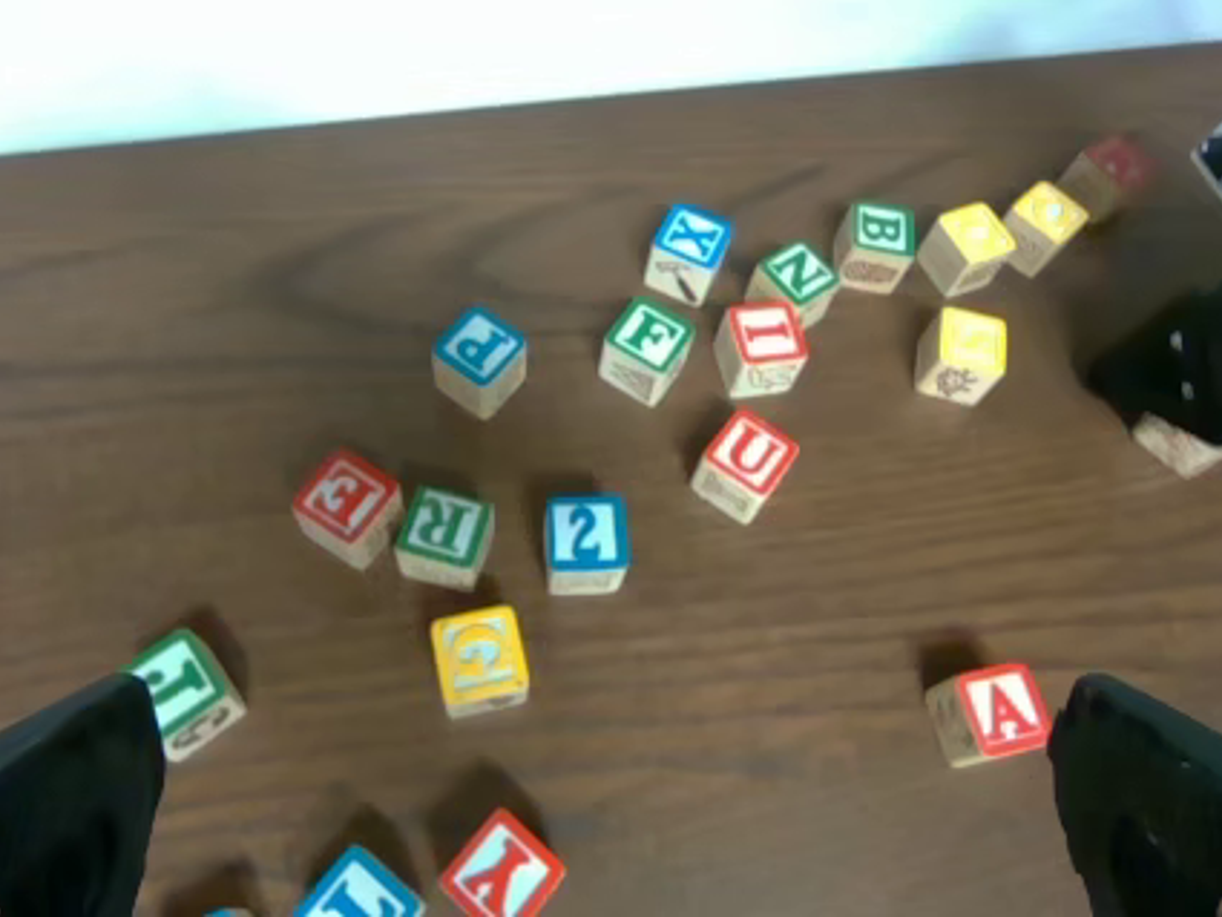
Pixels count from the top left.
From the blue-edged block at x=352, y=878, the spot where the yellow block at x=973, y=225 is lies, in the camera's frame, 257 mm to the right, 234 mm up and 156 mm forward.
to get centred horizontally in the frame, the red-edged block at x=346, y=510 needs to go right.
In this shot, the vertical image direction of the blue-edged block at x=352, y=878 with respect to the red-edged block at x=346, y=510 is down.
